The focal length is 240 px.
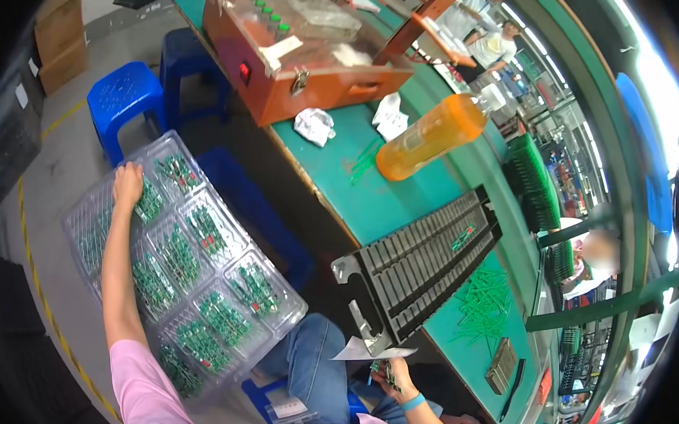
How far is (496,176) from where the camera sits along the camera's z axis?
0.661m

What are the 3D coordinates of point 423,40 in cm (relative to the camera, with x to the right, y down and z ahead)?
(13.0, -26.2, 27.1)

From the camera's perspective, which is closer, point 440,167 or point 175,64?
point 440,167

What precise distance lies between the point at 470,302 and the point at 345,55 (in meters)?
0.513

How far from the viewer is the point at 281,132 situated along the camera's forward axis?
31.6 centimetres

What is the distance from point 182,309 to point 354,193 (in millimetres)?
411

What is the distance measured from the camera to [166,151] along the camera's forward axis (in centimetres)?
44.2

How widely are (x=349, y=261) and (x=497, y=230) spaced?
43.3cm

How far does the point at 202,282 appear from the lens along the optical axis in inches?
16.19

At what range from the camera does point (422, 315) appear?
1.046 ft

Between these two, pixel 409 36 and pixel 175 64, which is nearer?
pixel 409 36

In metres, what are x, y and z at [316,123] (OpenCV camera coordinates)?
(-0.033, -0.127, 0.318)

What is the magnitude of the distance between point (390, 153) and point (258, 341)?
45.5 cm

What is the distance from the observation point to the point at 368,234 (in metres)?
0.327

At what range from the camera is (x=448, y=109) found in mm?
240

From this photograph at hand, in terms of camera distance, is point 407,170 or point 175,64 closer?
point 407,170

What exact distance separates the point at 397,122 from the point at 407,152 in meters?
0.110

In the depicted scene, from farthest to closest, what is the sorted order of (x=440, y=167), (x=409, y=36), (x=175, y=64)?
1. (x=175, y=64)
2. (x=440, y=167)
3. (x=409, y=36)

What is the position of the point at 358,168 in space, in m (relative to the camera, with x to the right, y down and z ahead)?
(0.030, -0.066, 0.355)

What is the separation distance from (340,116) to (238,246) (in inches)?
13.40

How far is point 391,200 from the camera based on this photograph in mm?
367

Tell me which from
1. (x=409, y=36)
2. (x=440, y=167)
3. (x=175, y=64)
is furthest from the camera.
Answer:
(x=175, y=64)

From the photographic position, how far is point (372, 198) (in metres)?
0.348
